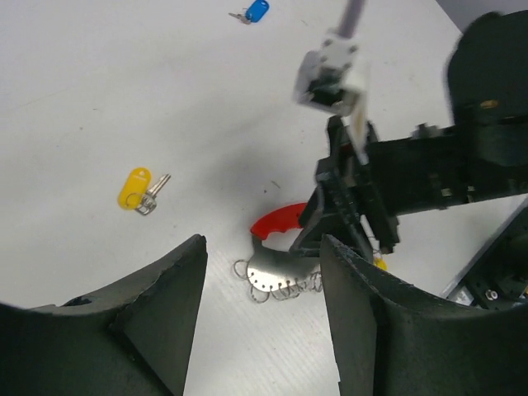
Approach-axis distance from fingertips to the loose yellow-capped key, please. 143 millimeters
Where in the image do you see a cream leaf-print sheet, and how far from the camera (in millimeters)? no cream leaf-print sheet in view
